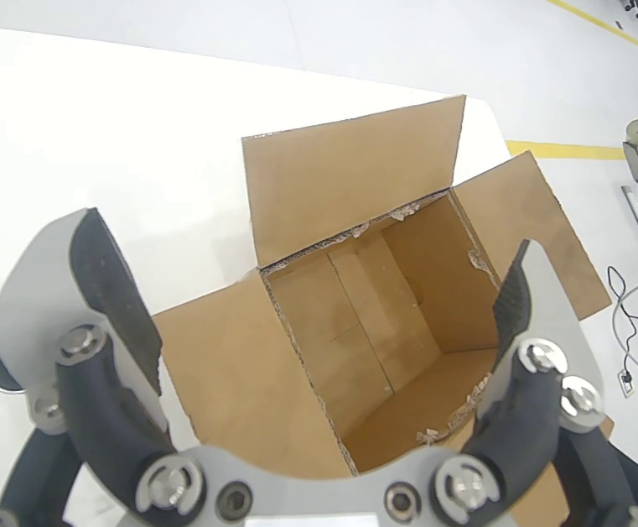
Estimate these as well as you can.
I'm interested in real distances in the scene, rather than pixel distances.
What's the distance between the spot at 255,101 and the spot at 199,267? approximately 284 mm
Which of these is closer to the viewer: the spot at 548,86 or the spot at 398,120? the spot at 398,120
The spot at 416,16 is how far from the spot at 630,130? approximately 2062 mm
